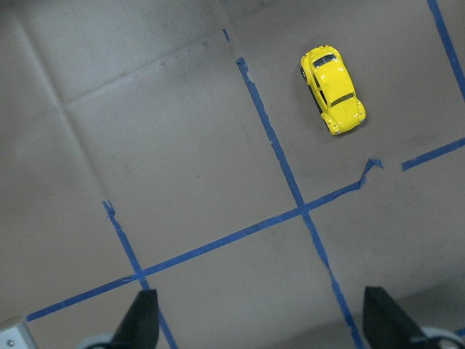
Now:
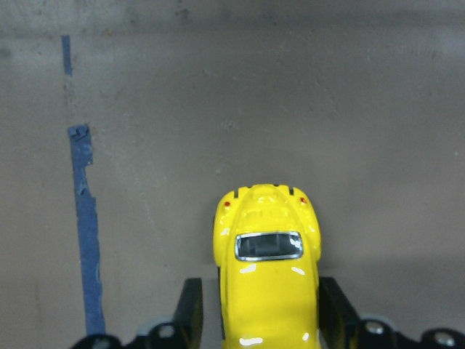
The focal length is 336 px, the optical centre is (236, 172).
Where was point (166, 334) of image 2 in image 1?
on the gripper
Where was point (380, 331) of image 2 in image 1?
on the gripper
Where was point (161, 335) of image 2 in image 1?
on the gripper
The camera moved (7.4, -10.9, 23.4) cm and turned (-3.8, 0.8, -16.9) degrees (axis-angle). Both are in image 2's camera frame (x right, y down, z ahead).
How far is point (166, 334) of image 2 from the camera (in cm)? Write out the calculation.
Same point in image 1: it moves with the camera, so can't triangulate
Depth by eye ~ 10.8 cm
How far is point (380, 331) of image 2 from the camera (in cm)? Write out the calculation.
Same point in image 1: it moves with the camera, so can't triangulate
Depth by eye ~ 10.7 cm
